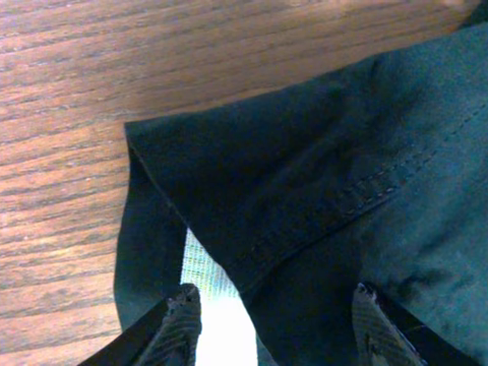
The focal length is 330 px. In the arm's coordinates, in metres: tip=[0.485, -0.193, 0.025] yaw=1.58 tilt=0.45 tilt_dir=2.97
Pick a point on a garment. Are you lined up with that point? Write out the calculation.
Garment: at (399, 176)
Spot straight below the gripper: (273, 292)
Offset right in the picture ~ 0.041 m
Offset up in the picture ~ 0.037 m
Picture right, in the arm's axes = (cos(yaw), sin(yaw)) = (cos(1.58), sin(1.58)) = (-0.009, 1.000)
Picture up, in the arm's axes = (-sin(yaw), cos(yaw)) = (-1.000, -0.009)
Move = offset right * picture right + offset up * picture up = 0.041 * (-0.009, 1.000) + 0.037 * (-1.000, -0.009) = (-0.037, 0.041) m
Target = tip + move = (0.485, -0.193) + (-0.037, 0.041) = (0.448, -0.152) m
Distance to move = sqrt((-0.037)**2 + 0.041**2) = 0.055 m
Lined up (within 0.02 m)? 0.055 >= 0.02, so no
